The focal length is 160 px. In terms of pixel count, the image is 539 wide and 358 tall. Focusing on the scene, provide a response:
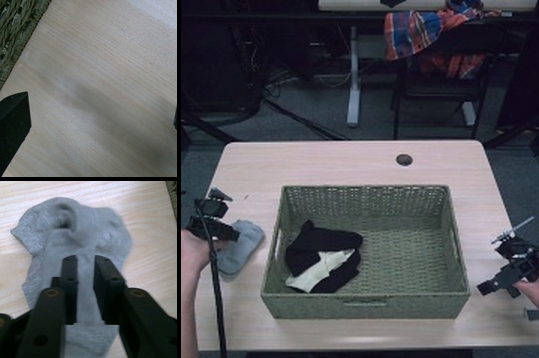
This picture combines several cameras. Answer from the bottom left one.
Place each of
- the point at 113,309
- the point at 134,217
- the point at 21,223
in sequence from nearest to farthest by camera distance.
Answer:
the point at 113,309 < the point at 21,223 < the point at 134,217

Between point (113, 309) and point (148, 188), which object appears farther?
point (148, 188)

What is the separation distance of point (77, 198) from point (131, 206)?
55 mm

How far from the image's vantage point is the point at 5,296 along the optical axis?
0.146 meters

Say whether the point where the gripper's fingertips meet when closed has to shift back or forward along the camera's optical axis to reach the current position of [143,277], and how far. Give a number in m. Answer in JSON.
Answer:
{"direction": "forward", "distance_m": 0.052}

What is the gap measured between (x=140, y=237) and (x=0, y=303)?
0.151 metres

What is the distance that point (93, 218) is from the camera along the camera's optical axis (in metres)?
0.127

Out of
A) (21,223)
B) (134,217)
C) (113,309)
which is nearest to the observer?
(113,309)

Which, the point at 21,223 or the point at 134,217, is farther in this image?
the point at 134,217

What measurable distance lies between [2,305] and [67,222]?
0.098 metres

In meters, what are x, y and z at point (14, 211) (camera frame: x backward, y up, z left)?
(-0.148, 0.056, 0.071)

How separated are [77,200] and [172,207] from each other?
9.6 cm

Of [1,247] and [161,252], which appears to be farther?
[161,252]

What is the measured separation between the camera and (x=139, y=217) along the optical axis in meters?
0.164

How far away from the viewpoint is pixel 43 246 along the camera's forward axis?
0.140 m

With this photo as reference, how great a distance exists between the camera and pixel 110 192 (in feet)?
0.528

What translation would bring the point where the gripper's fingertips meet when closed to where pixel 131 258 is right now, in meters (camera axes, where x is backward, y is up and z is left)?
(-0.051, 0.013, -0.042)

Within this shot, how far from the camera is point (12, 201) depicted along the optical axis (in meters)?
0.148

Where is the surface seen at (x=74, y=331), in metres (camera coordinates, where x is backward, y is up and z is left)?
(-0.136, -0.053, 0.012)

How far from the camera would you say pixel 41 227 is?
0.139 m

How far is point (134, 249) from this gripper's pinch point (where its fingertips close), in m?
0.072

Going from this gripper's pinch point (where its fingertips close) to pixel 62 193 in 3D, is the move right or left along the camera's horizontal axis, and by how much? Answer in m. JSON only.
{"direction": "left", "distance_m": 0.026}

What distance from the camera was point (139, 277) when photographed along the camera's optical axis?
0.163 m

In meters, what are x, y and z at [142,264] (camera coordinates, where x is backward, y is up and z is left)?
(-0.164, 0.005, -0.053)

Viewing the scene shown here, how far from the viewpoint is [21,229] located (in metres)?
0.143

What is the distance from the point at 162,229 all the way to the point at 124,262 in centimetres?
5.2

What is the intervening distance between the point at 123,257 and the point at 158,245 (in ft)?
0.127
